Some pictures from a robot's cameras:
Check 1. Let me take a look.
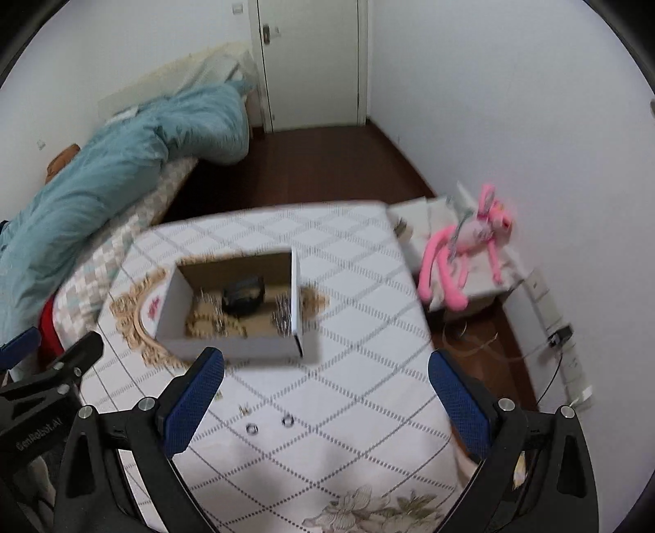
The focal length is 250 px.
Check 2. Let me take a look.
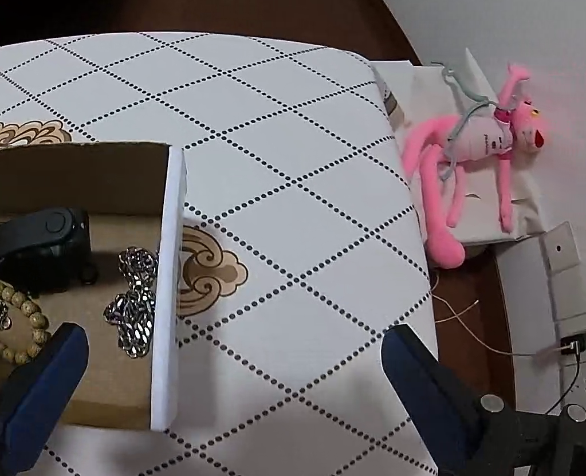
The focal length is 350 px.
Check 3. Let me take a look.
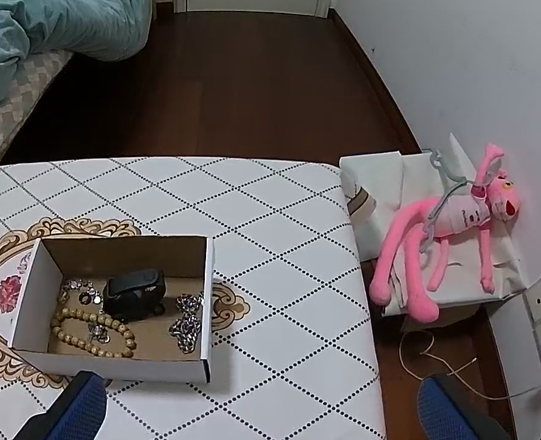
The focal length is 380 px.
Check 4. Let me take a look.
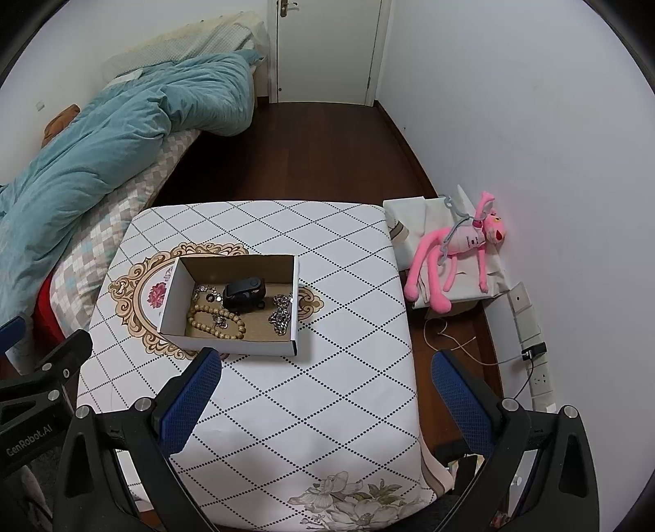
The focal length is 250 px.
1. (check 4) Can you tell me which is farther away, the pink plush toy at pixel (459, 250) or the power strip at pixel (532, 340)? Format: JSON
{"value": "pink plush toy"}
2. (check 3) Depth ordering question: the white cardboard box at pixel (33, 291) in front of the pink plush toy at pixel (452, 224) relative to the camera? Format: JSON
{"value": true}
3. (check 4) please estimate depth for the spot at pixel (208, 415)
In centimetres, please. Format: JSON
{"value_cm": 27.8}
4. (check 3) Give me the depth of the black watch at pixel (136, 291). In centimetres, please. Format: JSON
{"value_cm": 33.7}
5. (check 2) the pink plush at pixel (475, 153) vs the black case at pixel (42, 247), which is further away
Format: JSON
{"value": "pink plush"}
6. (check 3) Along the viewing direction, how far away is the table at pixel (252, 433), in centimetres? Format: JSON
{"value_cm": 29.8}
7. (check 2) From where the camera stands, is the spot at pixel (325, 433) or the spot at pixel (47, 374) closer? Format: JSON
{"value": "spot at pixel (47, 374)"}
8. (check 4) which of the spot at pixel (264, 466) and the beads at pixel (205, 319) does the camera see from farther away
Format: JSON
{"value": "beads at pixel (205, 319)"}
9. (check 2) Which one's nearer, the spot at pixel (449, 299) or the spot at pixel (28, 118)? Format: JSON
{"value": "spot at pixel (28, 118)"}
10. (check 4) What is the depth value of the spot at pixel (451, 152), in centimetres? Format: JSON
{"value_cm": 92.7}
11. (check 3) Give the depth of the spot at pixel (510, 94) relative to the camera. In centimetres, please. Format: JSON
{"value_cm": 70.7}
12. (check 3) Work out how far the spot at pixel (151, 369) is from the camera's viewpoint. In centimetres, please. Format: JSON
{"value_cm": 28.1}
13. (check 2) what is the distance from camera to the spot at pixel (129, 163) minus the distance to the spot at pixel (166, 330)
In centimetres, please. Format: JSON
{"value_cm": 3.5}
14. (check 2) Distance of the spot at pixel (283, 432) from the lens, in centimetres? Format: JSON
{"value_cm": 17.6}
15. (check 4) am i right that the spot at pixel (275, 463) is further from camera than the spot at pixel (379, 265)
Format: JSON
{"value": false}
